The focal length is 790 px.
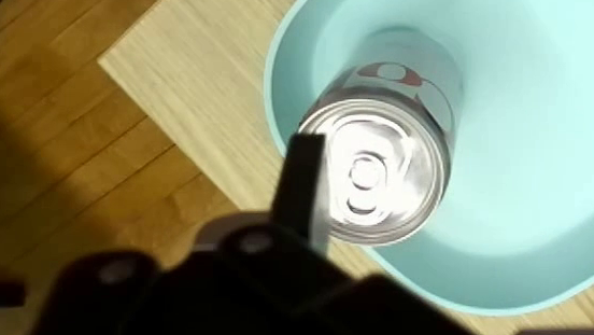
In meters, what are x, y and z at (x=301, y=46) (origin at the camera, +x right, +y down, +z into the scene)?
(0.002, -0.056, 0.361)

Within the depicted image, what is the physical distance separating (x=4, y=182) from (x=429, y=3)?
1125mm

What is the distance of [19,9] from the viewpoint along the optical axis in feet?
3.967

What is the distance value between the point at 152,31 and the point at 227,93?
47 mm

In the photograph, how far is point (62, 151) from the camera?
4.231 ft

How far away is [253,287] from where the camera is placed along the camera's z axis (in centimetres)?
11.0

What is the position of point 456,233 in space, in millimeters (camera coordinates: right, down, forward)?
(80, 33, 393)

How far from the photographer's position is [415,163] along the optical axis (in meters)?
0.265

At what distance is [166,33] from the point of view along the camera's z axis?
387mm

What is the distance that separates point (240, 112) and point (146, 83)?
0.160 feet

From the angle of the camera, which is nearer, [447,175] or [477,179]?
[447,175]

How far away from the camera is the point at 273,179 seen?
404mm

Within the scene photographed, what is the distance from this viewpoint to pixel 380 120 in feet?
0.863

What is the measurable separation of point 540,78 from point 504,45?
2.3 cm

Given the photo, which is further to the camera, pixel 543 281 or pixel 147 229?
pixel 147 229

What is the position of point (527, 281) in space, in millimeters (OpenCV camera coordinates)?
(112, 55, 380)

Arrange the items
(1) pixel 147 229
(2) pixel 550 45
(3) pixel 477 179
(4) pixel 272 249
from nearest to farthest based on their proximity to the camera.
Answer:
(4) pixel 272 249
(2) pixel 550 45
(3) pixel 477 179
(1) pixel 147 229

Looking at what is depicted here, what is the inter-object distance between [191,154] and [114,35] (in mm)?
829

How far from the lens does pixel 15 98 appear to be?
127.2cm

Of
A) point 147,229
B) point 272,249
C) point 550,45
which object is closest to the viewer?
point 272,249

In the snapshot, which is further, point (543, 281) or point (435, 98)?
point (543, 281)

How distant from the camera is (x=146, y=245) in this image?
132.2 cm

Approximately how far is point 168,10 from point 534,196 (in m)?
0.198
